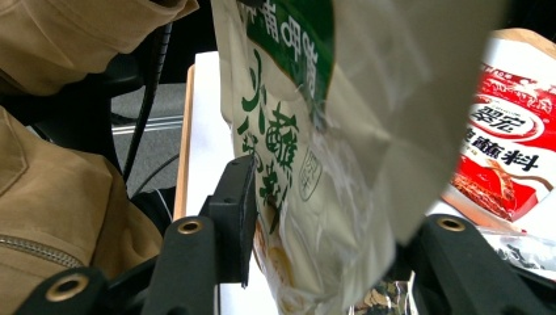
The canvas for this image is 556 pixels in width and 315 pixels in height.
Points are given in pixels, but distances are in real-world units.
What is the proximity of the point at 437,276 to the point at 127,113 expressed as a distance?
5.016 ft

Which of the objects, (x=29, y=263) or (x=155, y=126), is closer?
(x=29, y=263)

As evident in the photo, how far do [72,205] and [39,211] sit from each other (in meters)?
0.02

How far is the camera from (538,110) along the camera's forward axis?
30.7cm

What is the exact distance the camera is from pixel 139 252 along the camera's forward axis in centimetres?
25.9

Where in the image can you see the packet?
(308, 131)

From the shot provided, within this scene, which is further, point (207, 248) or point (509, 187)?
point (509, 187)

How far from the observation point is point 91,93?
1.044 feet

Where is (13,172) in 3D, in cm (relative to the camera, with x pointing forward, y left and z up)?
(20.3, 18.9, -1.1)

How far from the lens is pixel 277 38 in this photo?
9.1 centimetres

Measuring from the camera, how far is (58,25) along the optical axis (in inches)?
9.09

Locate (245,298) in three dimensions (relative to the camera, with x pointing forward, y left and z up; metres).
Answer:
(0.204, 0.023, -0.101)

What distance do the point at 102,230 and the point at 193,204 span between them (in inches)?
2.87

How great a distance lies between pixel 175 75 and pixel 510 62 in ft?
3.98

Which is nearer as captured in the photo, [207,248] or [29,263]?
[207,248]

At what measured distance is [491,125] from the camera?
12.06 inches

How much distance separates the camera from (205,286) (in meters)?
0.05

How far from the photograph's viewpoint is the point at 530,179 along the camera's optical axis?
248 millimetres
